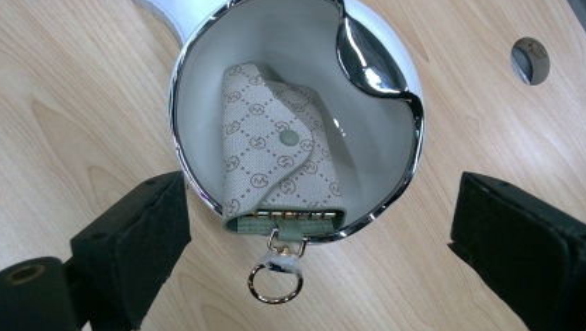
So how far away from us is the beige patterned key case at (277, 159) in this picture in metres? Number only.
0.158
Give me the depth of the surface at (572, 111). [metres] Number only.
0.319
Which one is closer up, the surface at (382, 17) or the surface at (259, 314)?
surface at (259, 314)
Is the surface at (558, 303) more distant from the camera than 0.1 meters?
Nope.
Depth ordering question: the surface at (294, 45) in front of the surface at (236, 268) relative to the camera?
Yep.
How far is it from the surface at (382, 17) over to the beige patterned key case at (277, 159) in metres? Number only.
0.194
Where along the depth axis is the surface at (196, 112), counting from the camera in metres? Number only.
0.177
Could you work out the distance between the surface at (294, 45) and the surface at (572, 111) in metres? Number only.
0.321
